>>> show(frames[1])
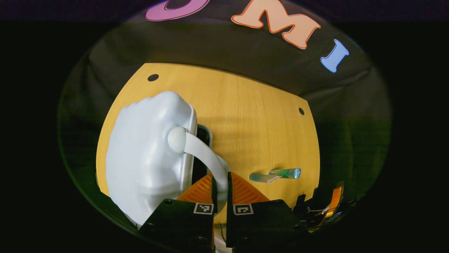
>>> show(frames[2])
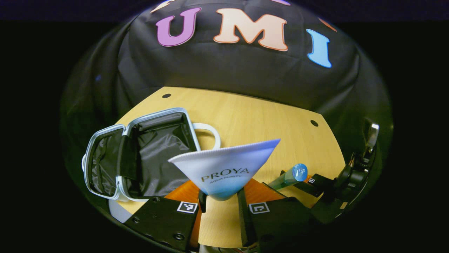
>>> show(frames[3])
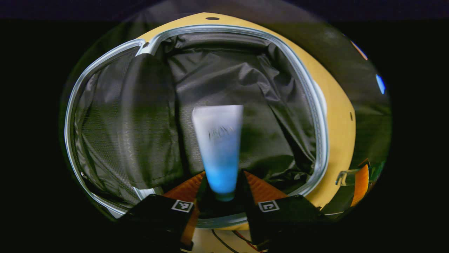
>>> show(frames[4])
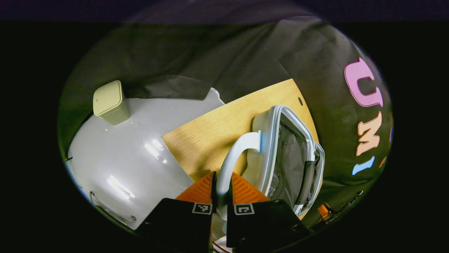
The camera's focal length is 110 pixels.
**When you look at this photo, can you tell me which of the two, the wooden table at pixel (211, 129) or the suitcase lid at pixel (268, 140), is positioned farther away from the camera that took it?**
The wooden table

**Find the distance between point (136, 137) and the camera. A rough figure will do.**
Approximately 60 centimetres

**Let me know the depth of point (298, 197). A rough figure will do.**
Approximately 18 centimetres

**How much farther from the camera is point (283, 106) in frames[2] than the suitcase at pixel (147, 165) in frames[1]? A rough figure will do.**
45 centimetres

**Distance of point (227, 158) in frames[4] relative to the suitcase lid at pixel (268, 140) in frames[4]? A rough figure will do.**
Approximately 6 centimetres

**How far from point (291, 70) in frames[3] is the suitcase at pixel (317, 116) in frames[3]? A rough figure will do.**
Approximately 10 centimetres

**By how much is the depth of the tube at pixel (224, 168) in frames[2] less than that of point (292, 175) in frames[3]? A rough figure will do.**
8 centimetres

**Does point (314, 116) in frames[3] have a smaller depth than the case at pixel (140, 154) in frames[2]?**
Yes

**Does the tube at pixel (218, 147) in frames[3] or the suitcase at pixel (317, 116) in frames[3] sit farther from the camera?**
The suitcase

